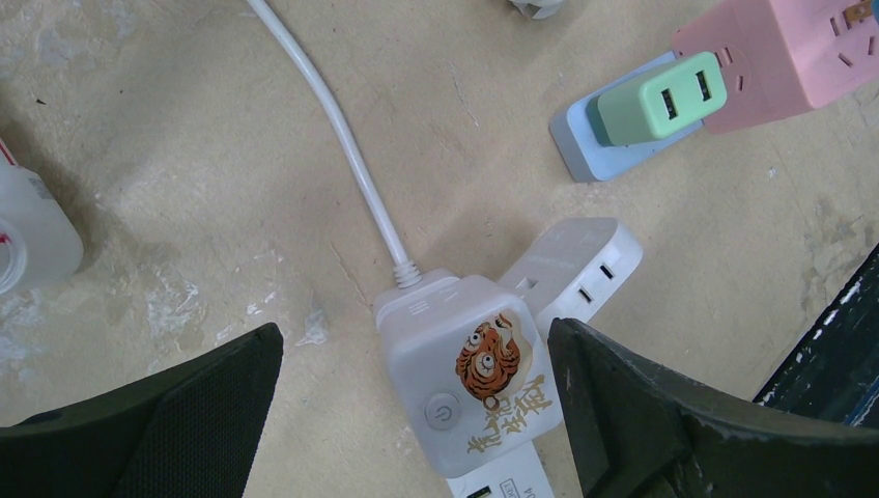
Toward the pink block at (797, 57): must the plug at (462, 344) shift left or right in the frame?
right

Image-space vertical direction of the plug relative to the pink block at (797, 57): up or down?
down

